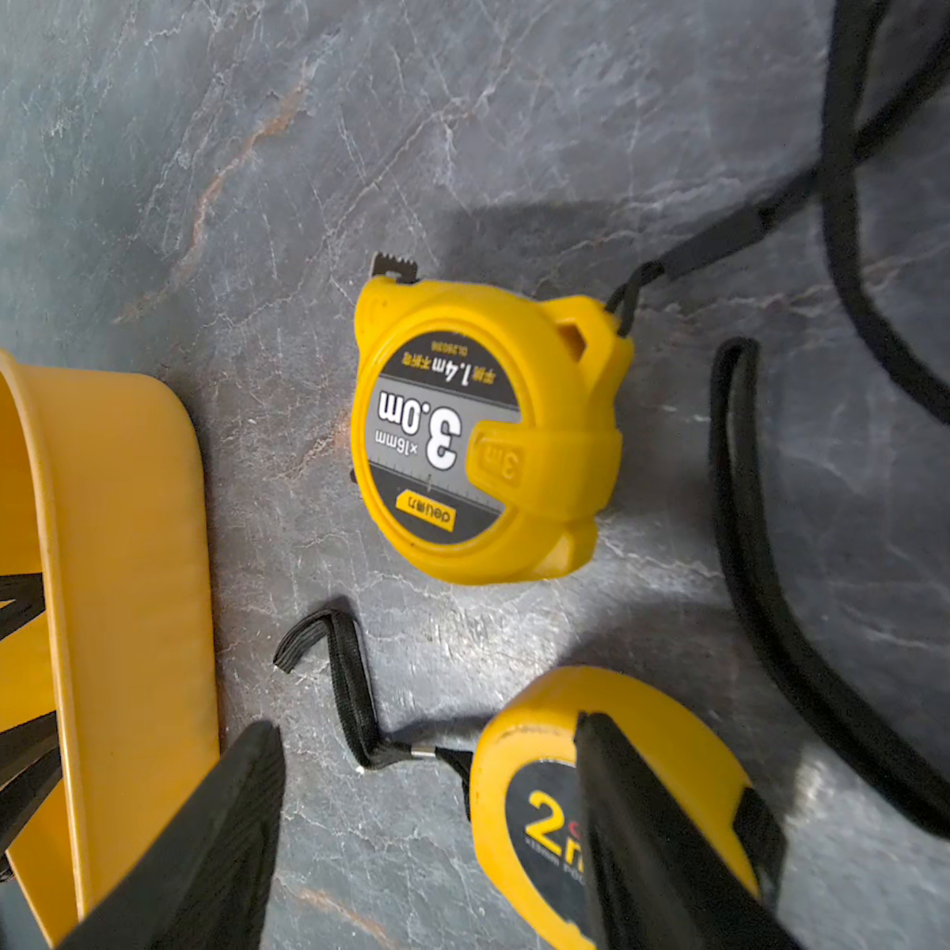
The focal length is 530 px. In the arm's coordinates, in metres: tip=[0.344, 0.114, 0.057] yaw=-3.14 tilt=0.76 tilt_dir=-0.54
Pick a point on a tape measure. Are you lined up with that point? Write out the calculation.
Tape measure: at (485, 437)
Going straight down, the gripper lands at: (503, 700)
Offset right in the image ≈ 0.002 m
Offset up in the image ≈ 0.054 m
Image right, in the arm's axes = (cos(yaw), sin(yaw)) = (cos(-3.14), sin(-3.14)) = (-1.000, -0.002)
Image up, in the arm's axes = (-sin(yaw), cos(yaw)) = (0.002, -1.000)
Move = offset right × image right + offset up × image up = 0.002 × (-1.000, -0.002) + 0.054 × (0.002, -1.000) = (-0.002, -0.054) m
Target = tip + move = (0.344, 0.114) + (-0.002, -0.054) = (0.342, 0.060) m
Distance to move = √((-0.002)² + (-0.054)²) = 0.054 m
Lined up (within 0.02 m)? 0.054 ≥ 0.02, so no
